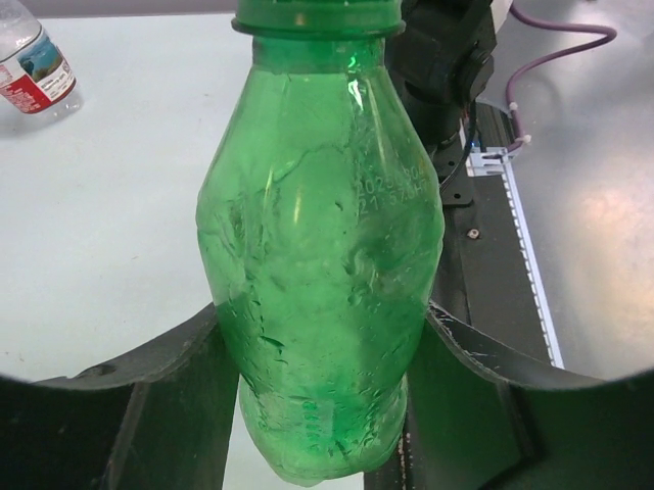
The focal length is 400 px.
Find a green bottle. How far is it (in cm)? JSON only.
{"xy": [319, 287], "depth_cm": 8.4}
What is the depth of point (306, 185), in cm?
7.8
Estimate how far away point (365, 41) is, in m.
0.073
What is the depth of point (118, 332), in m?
0.341
